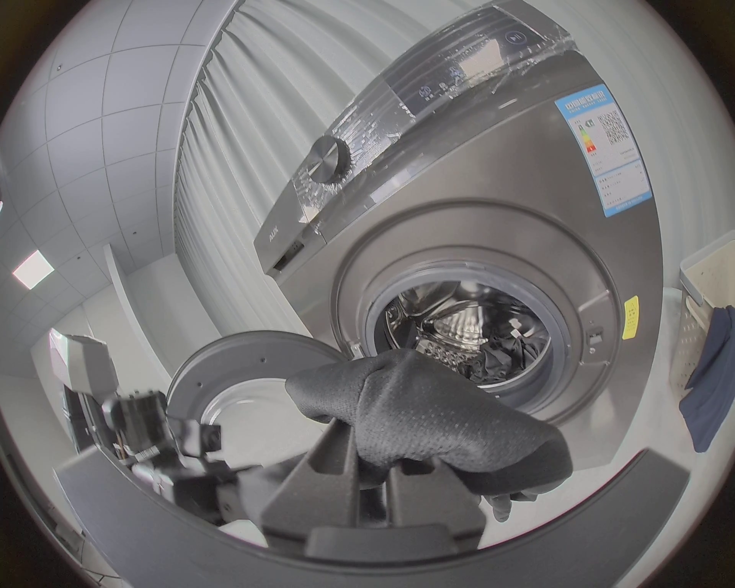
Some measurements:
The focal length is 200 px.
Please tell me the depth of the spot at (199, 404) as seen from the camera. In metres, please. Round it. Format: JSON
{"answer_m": 0.26}
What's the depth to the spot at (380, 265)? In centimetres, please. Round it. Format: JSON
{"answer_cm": 27}
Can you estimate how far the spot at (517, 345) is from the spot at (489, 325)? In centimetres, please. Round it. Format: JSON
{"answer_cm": 15}
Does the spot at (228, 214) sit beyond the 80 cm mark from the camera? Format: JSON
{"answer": true}
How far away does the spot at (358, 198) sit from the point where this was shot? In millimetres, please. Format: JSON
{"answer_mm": 220}
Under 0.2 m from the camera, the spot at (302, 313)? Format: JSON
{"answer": false}
